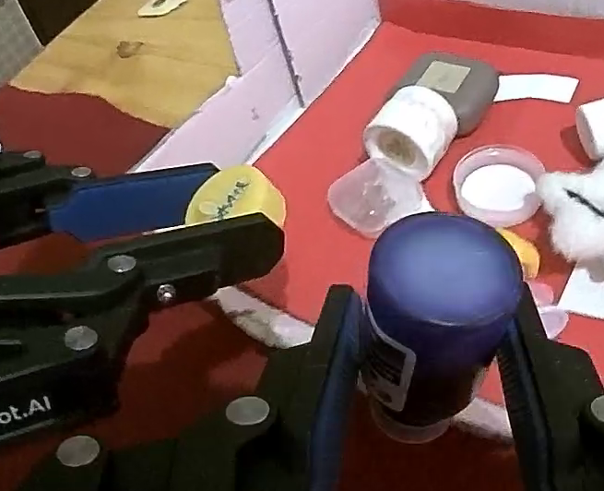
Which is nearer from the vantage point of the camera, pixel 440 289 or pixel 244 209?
pixel 440 289

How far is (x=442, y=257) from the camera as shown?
0.10 metres

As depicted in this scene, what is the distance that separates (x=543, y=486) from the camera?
0.07m

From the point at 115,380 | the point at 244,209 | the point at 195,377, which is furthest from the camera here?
the point at 195,377

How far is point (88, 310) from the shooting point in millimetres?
120

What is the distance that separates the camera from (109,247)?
135 millimetres

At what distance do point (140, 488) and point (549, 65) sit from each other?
0.948 feet

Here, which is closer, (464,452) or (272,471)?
(272,471)

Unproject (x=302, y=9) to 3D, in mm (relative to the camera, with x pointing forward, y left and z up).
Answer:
(293, 3, 127)

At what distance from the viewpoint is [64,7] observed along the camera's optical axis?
4.153 feet

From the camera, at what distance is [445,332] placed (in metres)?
0.09

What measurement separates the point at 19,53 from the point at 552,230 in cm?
129.8

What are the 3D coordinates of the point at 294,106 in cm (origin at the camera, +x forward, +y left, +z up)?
(32.0, 0.5, 7.9)

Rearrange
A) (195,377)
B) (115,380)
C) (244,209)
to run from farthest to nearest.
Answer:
(195,377) → (244,209) → (115,380)

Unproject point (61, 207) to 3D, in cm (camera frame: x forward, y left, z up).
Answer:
(16.1, 7.3, 0.9)

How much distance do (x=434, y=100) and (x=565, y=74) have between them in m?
0.09

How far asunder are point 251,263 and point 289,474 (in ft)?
0.28

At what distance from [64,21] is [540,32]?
1.32 m

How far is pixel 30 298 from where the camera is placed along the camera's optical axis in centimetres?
11.4

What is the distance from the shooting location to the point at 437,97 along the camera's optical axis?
9.56 inches

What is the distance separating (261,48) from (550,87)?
15.5 cm

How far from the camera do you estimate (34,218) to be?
6.53 inches

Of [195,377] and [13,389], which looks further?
[195,377]
